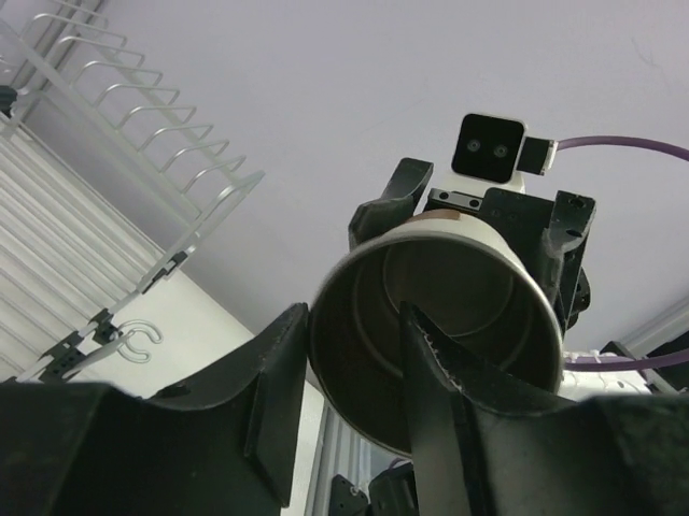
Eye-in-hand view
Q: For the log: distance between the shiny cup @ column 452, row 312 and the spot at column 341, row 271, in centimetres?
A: about 7.2 centimetres
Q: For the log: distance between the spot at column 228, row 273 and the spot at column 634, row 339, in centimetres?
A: about 74.1 centimetres
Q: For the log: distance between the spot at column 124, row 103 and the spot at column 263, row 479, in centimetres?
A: about 72.6 centimetres
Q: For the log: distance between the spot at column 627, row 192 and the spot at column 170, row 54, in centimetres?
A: about 74.1 centimetres
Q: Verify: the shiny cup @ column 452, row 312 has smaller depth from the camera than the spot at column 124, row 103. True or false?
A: true
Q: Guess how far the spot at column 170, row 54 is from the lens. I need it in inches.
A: about 24.6 inches
